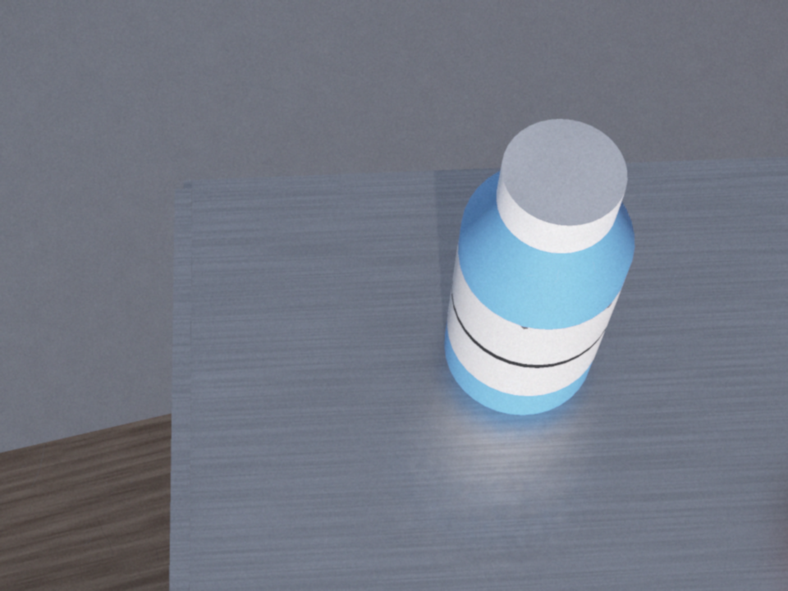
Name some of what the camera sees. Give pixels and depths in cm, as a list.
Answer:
- bottle [539,268]: 32.5 cm

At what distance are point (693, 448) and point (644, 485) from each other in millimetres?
19

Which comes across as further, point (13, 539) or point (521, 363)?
point (13, 539)

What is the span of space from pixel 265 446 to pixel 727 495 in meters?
0.135

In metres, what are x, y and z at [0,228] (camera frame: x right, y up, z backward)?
(-0.496, 0.084, -1.672)

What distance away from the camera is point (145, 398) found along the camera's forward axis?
1573 mm

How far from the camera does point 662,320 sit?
16.12 inches

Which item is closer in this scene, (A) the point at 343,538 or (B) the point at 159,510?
(A) the point at 343,538

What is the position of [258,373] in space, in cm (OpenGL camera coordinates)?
(-4.0, -2.3, -39.8)

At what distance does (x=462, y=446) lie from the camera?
1.276ft

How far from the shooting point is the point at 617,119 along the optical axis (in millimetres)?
1773

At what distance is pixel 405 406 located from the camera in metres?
0.394

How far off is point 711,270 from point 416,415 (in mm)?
106

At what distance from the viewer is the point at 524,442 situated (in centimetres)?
39.0

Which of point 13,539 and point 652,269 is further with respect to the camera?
point 13,539

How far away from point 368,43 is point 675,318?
4.780 ft

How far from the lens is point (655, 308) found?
16.20 inches

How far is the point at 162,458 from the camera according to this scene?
0.770 meters
